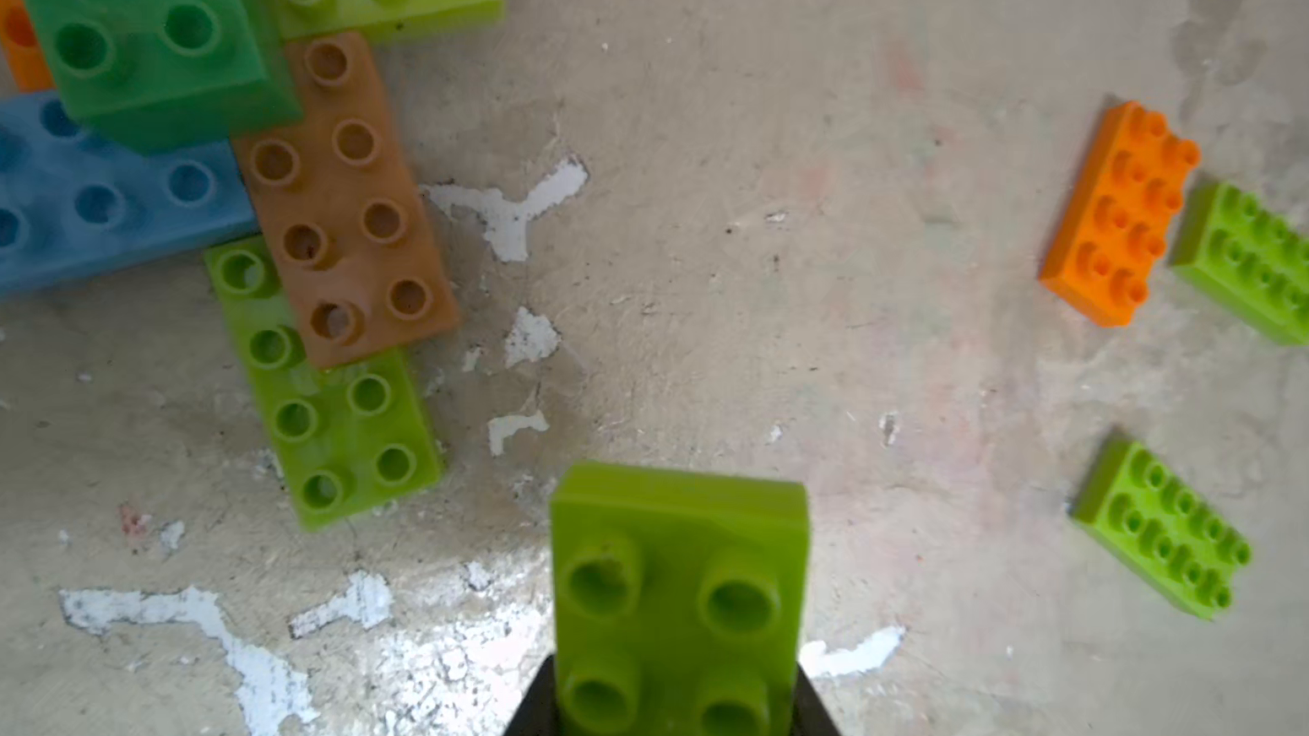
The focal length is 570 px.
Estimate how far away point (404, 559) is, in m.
0.145
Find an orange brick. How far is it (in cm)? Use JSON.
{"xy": [1106, 252], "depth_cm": 18.1}
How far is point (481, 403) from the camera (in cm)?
14.9
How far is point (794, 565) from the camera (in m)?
0.070
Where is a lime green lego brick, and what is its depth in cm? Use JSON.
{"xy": [1241, 256], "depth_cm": 19.4}
